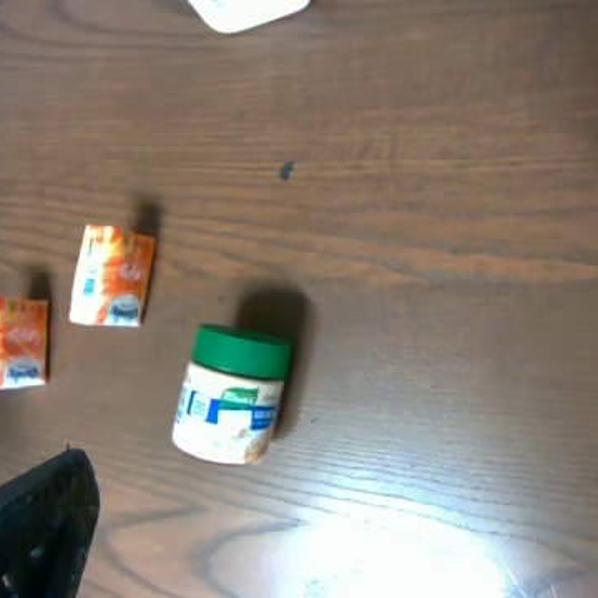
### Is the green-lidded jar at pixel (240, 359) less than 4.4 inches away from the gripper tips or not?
No.

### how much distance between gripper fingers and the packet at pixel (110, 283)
~362 millimetres.

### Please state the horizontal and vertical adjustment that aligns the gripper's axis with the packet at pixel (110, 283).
Left 188 millimetres, down 87 millimetres.

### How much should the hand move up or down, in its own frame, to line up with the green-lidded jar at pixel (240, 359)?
Down 111 millimetres.

